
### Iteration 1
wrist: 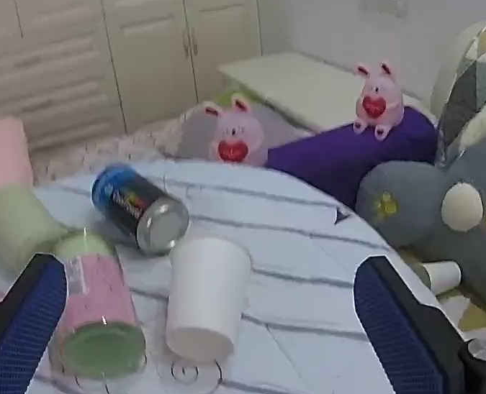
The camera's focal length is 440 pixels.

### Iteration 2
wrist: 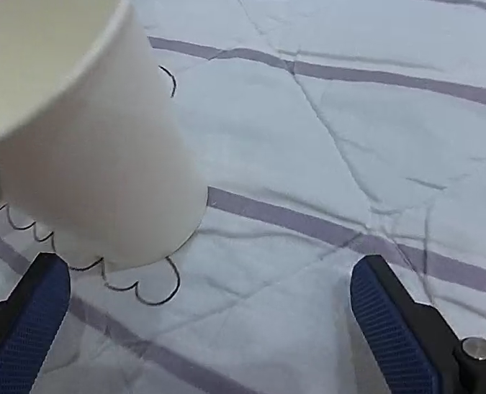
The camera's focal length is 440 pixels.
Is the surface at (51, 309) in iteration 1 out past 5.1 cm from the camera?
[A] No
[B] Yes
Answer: [B]
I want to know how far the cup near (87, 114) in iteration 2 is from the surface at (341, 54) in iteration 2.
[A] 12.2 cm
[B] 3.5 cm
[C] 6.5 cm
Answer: [A]
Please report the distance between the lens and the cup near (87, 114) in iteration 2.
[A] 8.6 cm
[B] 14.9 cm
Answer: [A]
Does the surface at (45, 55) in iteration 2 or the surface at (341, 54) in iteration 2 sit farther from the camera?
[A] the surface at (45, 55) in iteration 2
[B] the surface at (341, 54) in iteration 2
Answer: [B]
